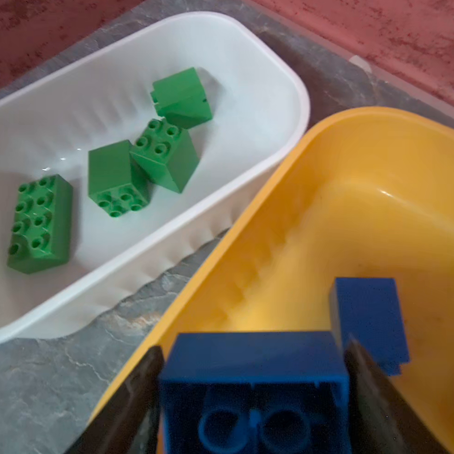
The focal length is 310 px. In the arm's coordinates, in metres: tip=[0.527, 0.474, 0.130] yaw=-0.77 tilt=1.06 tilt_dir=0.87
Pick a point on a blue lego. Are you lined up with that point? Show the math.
Blue lego: pixel (253, 379)
Spot straight below the gripper: (246, 364)
Gap right in the picture ≈ 0.004 m
Gap up in the picture ≈ -0.006 m
Picture right, in the arm's axes = (cos(yaw), sin(yaw)) = (cos(-0.77), sin(-0.77)) = (0.718, -0.696)
Picture up, in the arm's axes = (-sin(yaw), cos(yaw)) = (0.696, 0.718)
Move = gap right * picture right + gap up * picture up = 0.004 * (0.718, -0.696) + (-0.006) * (0.696, 0.718) = (-0.001, -0.007) m
New position = tip + move = (0.527, 0.474) + (-0.001, -0.007) = (0.526, 0.467) m
Length of the move = sqrt((-0.001)^2 + (-0.007)^2) = 0.007 m
Lined up (within 0.02 m)? 0.007 < 0.02, so yes
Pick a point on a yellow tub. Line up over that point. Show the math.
Yellow tub: pixel (421, 160)
Spot straight below the gripper: (246, 364)
Gap right in the picture ≈ 0.102 m
Gap up in the picture ≈ 0.107 m
Picture right, in the arm's axes = (cos(yaw), sin(yaw)) = (cos(-0.77), sin(-0.77)) = (0.718, -0.696)
Picture up, in the arm's axes = (-sin(yaw), cos(yaw)) = (0.696, 0.718)
Move = gap right * picture right + gap up * picture up = 0.102 * (0.718, -0.696) + 0.107 * (0.696, 0.718) = (0.148, 0.006) m
New position = tip + move = (0.527, 0.474) + (0.148, 0.006) = (0.675, 0.480) m
Length of the move = sqrt(0.148^2 + 0.006^2) = 0.148 m
Lined up already (within 0.02 m)? 0.148 >= 0.02, so no
